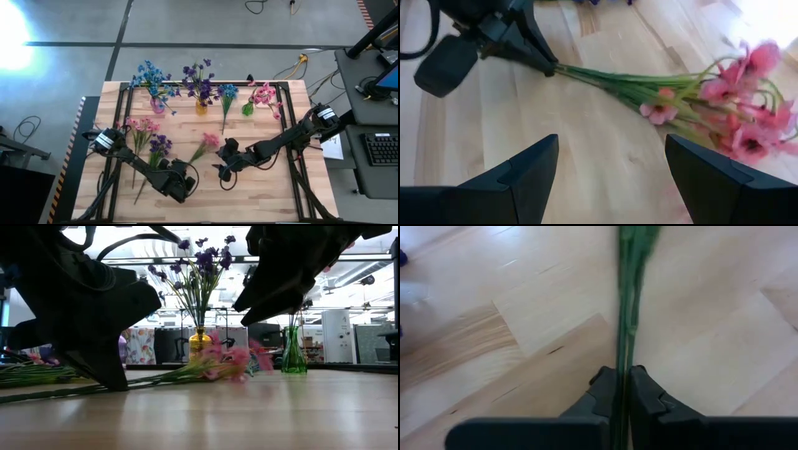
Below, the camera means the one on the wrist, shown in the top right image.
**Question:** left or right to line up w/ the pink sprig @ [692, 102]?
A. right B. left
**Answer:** A

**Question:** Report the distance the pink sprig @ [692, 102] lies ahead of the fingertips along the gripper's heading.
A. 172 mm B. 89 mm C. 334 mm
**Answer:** B

